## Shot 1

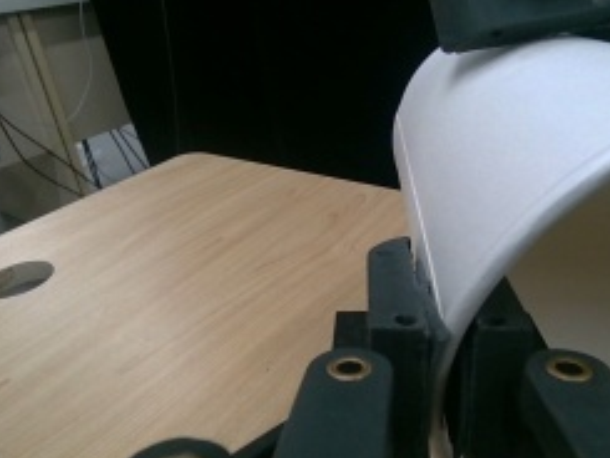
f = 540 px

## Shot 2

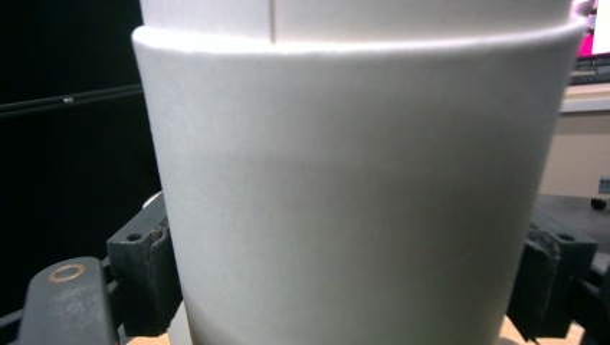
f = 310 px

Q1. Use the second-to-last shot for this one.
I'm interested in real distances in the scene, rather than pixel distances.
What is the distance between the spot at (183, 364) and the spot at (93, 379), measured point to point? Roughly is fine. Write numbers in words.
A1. two inches

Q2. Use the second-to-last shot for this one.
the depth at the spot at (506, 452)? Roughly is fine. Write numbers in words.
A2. three inches

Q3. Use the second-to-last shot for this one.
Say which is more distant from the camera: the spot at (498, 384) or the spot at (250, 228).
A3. the spot at (250, 228)

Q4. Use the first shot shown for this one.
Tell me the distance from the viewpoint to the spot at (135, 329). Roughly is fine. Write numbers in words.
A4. fourteen inches

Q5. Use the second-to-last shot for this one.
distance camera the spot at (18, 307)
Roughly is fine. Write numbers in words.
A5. fifteen inches

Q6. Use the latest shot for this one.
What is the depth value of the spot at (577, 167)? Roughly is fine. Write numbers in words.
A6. forty-seven inches

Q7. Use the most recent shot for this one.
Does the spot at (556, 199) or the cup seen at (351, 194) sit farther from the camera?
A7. the spot at (556, 199)

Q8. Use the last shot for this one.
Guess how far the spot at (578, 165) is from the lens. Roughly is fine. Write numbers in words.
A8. forty-seven inches

